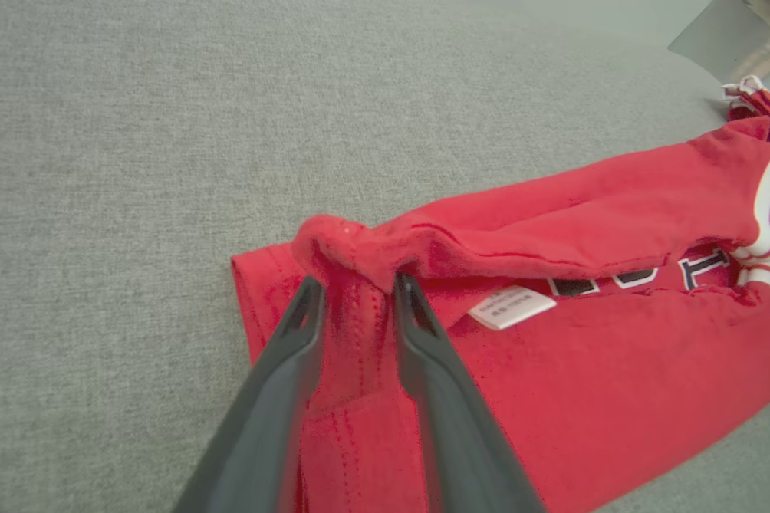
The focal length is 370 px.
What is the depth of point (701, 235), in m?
0.19
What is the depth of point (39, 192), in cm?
13.3
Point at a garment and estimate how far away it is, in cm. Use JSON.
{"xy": [680, 235], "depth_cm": 17.8}
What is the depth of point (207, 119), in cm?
16.8
